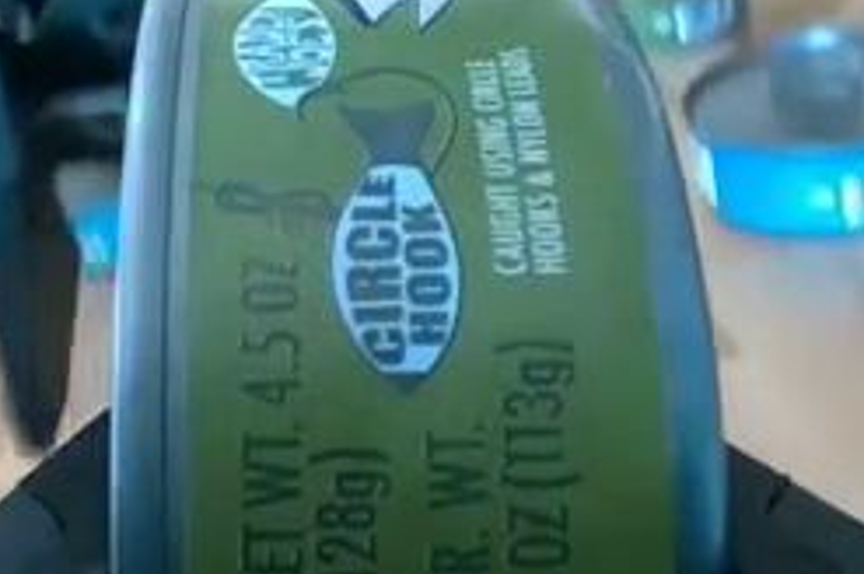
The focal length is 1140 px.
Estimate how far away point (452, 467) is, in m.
0.067
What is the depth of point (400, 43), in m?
0.082
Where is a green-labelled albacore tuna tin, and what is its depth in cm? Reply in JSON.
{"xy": [418, 467], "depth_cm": 6.7}
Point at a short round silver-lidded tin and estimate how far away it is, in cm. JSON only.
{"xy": [820, 117], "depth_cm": 36.8}
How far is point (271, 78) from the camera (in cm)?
8.0
